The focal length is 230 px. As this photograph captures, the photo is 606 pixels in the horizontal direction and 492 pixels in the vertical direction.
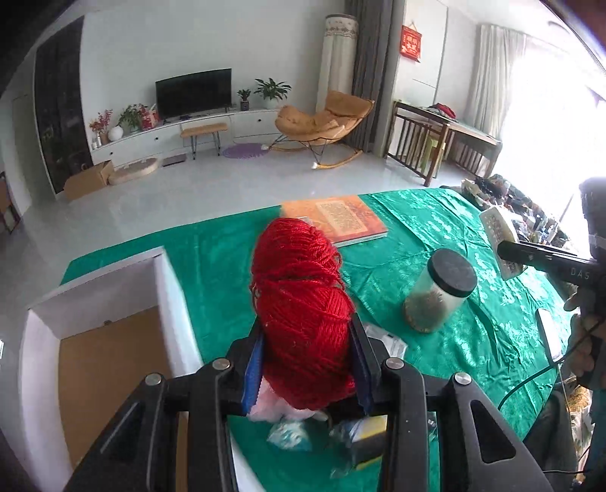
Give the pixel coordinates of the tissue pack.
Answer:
[500, 238]

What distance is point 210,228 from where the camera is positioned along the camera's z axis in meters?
0.48

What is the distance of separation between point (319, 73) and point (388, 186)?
1.77 meters

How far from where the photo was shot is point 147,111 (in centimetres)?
170.3

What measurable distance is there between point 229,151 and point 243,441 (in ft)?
8.36

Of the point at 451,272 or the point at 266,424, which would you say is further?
the point at 451,272

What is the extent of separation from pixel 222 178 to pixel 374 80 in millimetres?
1922

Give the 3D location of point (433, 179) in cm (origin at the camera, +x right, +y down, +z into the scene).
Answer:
(136.6, -87.5, 212.7)

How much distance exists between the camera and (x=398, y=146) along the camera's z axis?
2210 millimetres

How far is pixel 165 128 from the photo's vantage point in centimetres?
188.0

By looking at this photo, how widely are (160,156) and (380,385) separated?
2.86 m

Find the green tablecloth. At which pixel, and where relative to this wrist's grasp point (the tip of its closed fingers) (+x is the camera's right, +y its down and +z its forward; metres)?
(212,257), offset (-0.179, -0.040, 0.292)

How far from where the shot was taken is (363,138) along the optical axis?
7.830 ft

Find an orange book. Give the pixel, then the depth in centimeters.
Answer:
[341, 220], 49.8 centimeters

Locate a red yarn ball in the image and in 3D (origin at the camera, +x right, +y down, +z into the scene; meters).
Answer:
(303, 303), at (-0.001, 0.019, 0.103)

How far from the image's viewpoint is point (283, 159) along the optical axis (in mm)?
2082

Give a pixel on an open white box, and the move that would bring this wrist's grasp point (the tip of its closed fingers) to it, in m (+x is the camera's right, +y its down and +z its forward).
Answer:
[167,288], offset (-0.168, -0.002, 0.116)

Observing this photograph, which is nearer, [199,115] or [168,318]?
[168,318]

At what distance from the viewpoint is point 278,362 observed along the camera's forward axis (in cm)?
9.8

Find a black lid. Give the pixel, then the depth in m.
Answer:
(452, 271), 0.281 m

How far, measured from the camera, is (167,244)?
438 millimetres

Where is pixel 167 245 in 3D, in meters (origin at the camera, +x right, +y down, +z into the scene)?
(-0.294, -0.032, 0.434)

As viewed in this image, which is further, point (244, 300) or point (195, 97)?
point (195, 97)
